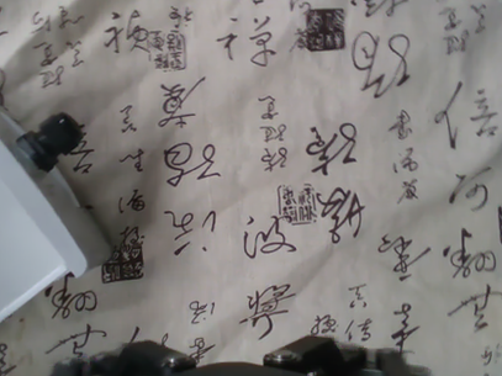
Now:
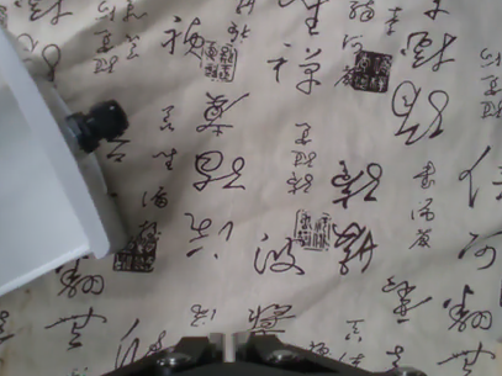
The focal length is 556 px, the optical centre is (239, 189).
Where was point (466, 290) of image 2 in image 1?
[464, 234]
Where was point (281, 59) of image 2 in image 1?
[231, 35]
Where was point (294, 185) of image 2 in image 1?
[269, 162]
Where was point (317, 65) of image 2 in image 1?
[268, 34]
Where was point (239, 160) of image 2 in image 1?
[209, 148]
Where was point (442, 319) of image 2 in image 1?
[444, 269]
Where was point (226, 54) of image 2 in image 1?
[173, 42]
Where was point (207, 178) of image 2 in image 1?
[180, 171]
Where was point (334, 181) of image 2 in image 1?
[309, 150]
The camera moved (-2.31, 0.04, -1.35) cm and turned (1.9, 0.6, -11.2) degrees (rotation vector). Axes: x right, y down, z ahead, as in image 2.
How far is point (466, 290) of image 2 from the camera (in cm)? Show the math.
Match in image 1: (464, 234)
Lens distortion: small
With the camera's turn undone = (464, 234) rotated by (-1.9, -0.6, 11.2) degrees = (443, 295)
Shift in x = 443 - 466 = -23 px
Pixels from centre = 443 - 239 = 204 px
Depth = (focal length * move right - pixels from centre * move ahead) / shift = (556 * (-2.31) - 204 * (-1.35)) / (-23) = (-1284.36 - (-275.4)) / (-23) = -1008.96 / (-23) = 43.9 cm
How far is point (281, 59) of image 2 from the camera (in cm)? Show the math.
Match in image 1: (231, 35)
Lens distortion: small
With the camera's turn undone = (231, 35) rotated by (-1.9, -0.6, 11.2) degrees = (253, 55)
Shift in x = 253 - 281 = -28 px
Pixels from centre = 253 - 239 = 14 px
Depth = (focal length * move right - pixels from centre * move ahead) / shift = (556 * (-2.31) - 14 * (-1.35)) / (-28) = (-1284.36 - (-18.9)) / (-28) = -1265.46 / (-28) = 45.2 cm
